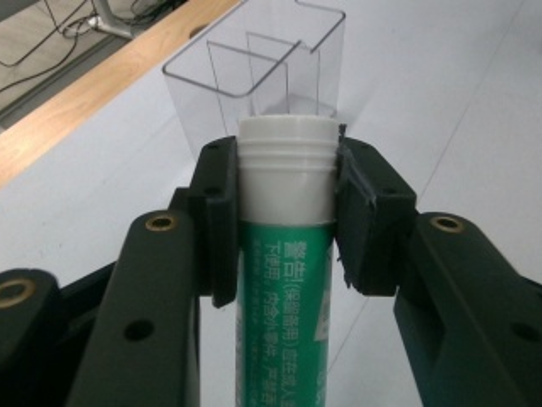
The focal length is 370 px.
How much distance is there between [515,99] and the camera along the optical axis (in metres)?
0.31

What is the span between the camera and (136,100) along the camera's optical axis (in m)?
0.36

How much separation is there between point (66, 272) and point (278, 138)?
21.9cm

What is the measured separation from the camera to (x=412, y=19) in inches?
15.93

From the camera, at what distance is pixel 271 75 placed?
0.20 meters

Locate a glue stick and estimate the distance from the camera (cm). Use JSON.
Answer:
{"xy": [285, 280], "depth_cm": 9.7}

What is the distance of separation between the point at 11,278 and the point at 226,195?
43mm

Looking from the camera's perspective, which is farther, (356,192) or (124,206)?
(124,206)

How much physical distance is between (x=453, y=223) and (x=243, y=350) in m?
0.06

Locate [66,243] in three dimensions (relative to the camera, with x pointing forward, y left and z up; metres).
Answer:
(0.263, 0.150, -0.029)

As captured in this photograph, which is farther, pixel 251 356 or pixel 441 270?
pixel 251 356

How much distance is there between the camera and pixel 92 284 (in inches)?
2.98

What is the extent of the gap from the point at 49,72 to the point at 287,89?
6.080ft

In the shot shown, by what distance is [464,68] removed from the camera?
344 millimetres

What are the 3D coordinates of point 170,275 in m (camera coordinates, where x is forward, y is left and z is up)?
(0.063, 0.018, -0.013)

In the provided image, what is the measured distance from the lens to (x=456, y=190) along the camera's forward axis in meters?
0.26

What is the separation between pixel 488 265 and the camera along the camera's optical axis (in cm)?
6.8

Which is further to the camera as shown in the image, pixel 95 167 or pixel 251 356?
pixel 95 167
